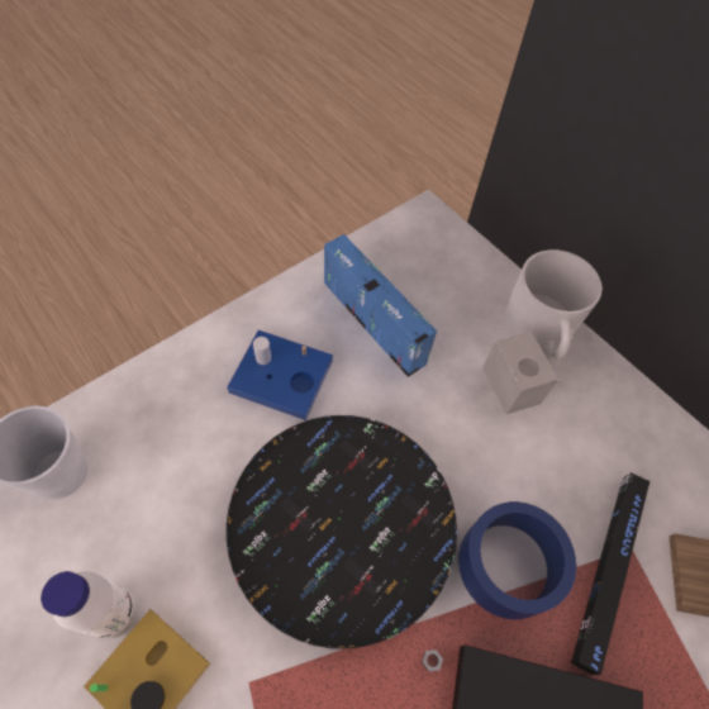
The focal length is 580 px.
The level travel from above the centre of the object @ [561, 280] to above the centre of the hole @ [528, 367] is 11.1 cm.
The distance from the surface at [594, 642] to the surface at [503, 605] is 9.4 cm.
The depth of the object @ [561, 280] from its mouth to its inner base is 7.8 cm.
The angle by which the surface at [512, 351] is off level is 0 deg.
